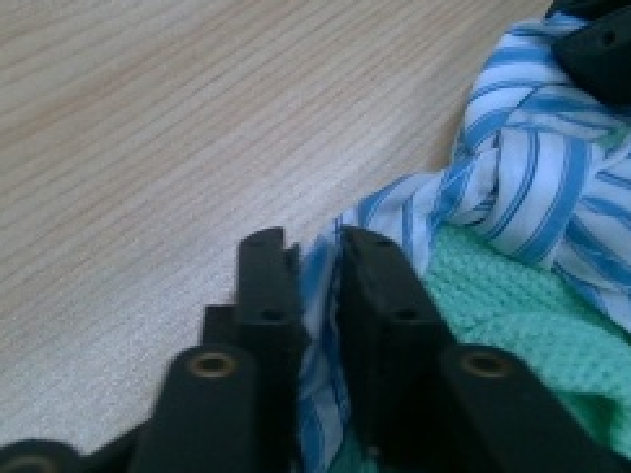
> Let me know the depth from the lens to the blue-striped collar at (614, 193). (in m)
0.110
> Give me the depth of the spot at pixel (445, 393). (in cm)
6.7
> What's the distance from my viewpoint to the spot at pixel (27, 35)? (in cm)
12.3
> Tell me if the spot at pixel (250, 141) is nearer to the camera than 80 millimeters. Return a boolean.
False
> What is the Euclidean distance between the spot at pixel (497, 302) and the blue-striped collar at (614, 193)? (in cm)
3.4
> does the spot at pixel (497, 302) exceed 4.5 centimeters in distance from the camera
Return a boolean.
True
